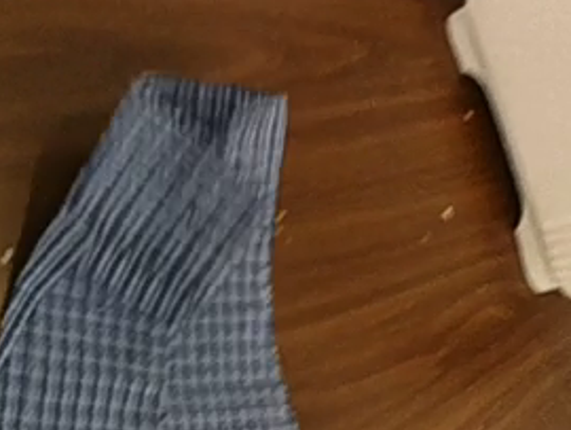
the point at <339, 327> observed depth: 36.9 cm
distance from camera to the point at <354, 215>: 39.7 cm
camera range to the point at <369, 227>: 40.3 cm
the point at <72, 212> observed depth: 28.7 cm
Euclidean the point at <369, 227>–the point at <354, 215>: 1.3 cm
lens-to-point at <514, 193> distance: 50.8 cm
